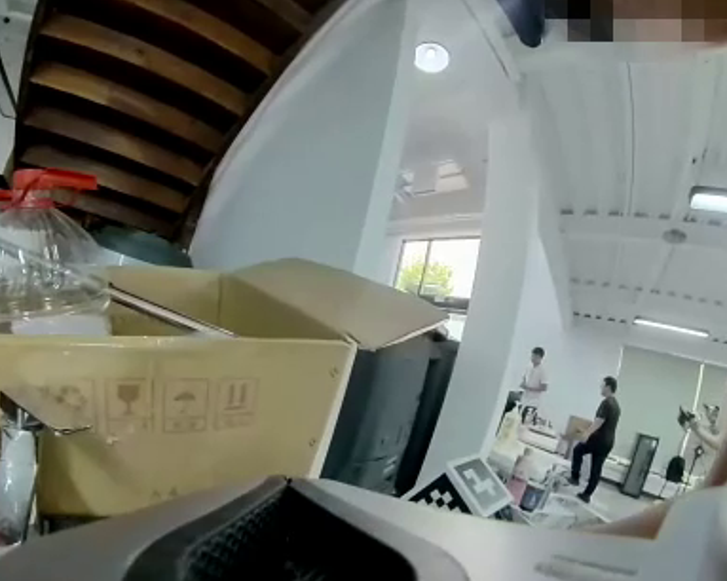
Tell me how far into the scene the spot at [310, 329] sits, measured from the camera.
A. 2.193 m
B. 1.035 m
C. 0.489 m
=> C.
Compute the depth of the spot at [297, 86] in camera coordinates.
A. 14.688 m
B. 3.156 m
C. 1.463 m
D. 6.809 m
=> C.
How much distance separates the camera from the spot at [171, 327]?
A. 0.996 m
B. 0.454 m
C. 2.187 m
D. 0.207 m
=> B.
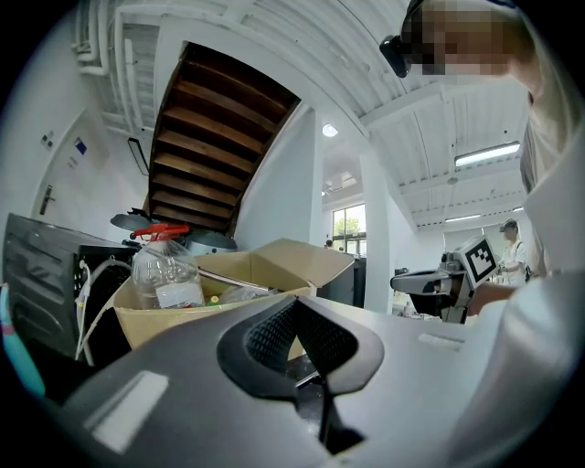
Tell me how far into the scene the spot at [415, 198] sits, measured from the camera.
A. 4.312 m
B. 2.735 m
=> B.
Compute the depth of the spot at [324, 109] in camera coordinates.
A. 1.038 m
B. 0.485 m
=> A.
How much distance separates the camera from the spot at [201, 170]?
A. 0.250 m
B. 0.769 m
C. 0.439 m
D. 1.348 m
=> D.
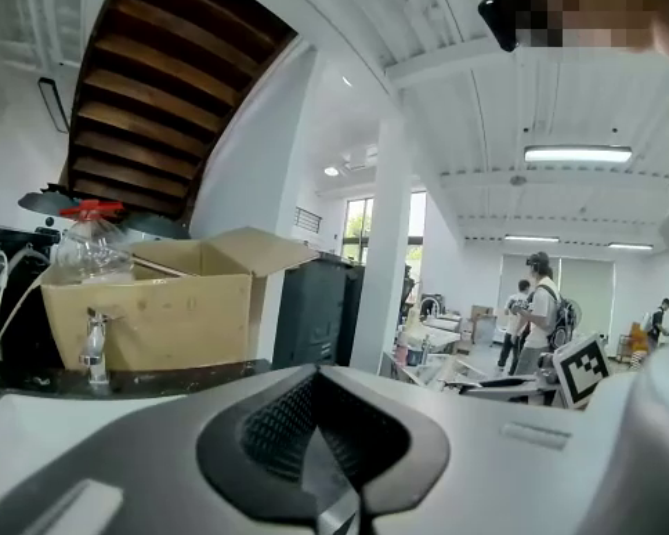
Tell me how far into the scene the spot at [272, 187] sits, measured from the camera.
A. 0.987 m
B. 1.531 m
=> A.
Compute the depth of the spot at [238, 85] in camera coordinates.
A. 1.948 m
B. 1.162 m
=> B.
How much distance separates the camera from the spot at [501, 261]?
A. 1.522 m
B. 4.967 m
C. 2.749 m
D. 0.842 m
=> B.
